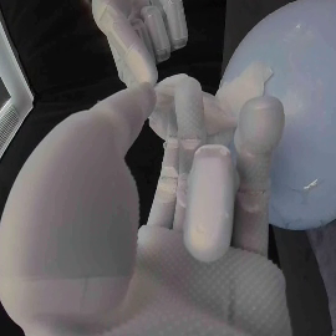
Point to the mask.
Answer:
(217,115)

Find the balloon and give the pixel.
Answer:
(316, 116)

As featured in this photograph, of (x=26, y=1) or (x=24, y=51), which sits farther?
(x=24, y=51)

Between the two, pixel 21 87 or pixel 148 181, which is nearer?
pixel 148 181

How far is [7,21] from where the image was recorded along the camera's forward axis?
0.738 m

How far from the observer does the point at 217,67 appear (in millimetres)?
967

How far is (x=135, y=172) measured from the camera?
31.31 inches

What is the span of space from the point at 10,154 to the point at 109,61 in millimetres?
955

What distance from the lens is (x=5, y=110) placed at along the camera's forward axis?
0.914m

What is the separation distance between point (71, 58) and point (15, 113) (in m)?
0.658

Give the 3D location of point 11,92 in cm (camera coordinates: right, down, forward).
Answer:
(-129.9, -49.1, 95.3)

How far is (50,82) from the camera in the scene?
1125 millimetres

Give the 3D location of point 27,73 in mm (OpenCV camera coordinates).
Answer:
(-1235, -673, 1058)

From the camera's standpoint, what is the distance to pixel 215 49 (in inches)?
35.92

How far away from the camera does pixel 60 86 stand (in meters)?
1.150

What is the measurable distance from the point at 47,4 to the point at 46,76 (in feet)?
1.682

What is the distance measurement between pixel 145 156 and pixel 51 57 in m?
1.010

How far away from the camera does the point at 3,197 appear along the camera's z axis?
735 millimetres
